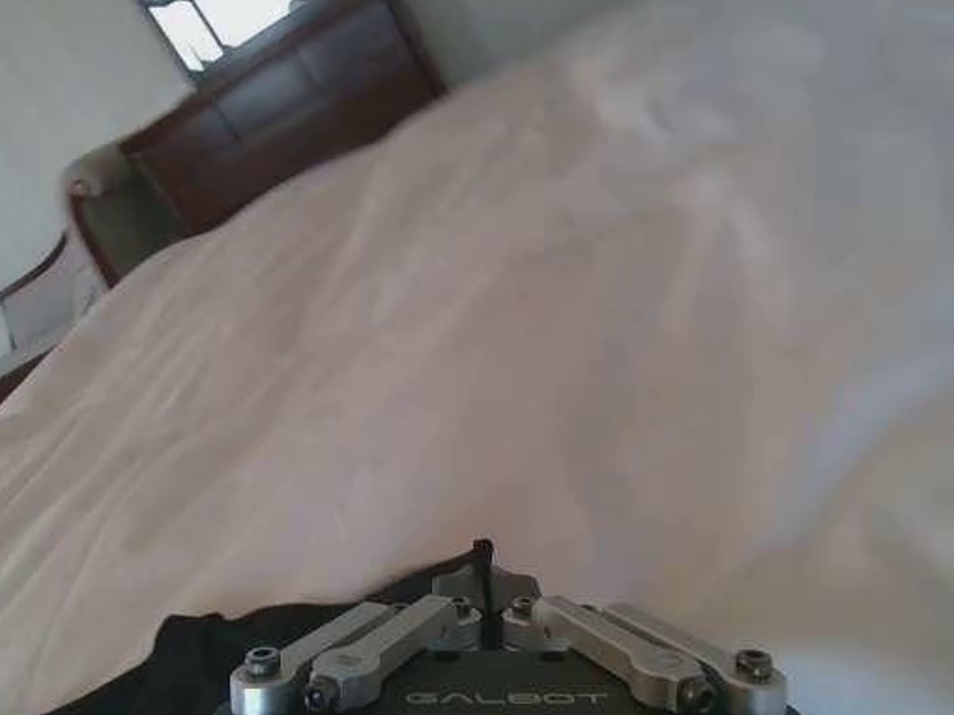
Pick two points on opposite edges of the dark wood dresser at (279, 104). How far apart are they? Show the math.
Real size ≈ 113.8 cm
Edges: (146, 176), (415, 32)
Size in the image = √((415 − 146)² + (176 − 32)²) = 305 px
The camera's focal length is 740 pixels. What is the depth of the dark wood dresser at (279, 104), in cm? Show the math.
Depth = focal length × real size / size in the image = 740 × 113.8 / 305 = 276.1 cm
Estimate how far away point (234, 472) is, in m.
0.421
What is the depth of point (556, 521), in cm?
27.2
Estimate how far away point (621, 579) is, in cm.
23.9
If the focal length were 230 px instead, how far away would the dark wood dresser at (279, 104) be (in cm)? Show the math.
Depth = focal length × real size / size in the image = 230 × 113.8 / 305 = 85.8 cm
